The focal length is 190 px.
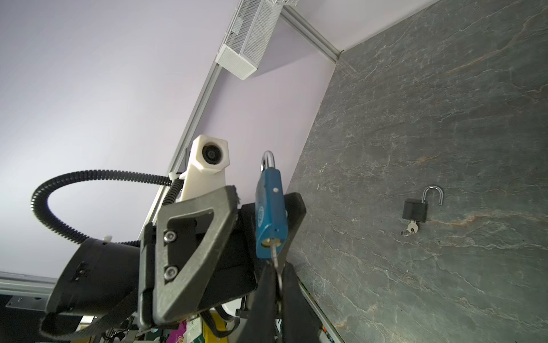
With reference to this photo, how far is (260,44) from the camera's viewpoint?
52.6 centimetres

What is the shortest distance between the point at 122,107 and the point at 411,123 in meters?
0.74

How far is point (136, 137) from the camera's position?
22.41 inches

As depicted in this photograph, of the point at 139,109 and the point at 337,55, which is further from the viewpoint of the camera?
the point at 337,55

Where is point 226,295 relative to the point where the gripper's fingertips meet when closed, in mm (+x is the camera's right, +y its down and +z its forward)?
(-35, 36, 42)

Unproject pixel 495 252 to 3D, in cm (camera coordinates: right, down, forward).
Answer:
(27.0, 10.1, 23.8)

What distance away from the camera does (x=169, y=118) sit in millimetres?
595

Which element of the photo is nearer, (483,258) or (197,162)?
(197,162)

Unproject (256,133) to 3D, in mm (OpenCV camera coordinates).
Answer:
(-77, -111, 710)

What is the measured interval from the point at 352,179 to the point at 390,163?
0.09 metres

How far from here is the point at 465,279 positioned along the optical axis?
0.826ft

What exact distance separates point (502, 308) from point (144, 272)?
1.209 feet

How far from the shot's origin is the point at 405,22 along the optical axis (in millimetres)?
509

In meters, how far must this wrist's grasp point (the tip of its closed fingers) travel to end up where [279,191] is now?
0.04

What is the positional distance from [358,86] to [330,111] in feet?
0.37

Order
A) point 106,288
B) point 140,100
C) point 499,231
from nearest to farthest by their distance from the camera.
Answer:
1. point 106,288
2. point 499,231
3. point 140,100

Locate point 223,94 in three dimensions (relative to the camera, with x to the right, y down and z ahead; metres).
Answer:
(-0.183, -0.224, 0.653)

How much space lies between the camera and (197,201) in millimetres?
116

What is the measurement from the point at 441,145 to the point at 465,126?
40 mm

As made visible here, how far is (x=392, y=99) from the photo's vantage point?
1.496 feet

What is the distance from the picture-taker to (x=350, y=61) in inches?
26.20

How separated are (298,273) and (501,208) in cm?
41.5

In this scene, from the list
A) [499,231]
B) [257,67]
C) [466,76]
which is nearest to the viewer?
[499,231]

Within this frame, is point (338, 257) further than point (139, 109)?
No

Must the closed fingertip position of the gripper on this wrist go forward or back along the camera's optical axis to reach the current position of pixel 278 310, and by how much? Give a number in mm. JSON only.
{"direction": "back", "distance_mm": 25}

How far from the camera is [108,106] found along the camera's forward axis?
536 millimetres

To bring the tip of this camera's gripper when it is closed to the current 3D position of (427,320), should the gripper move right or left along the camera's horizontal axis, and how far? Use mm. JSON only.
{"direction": "right", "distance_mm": 211}
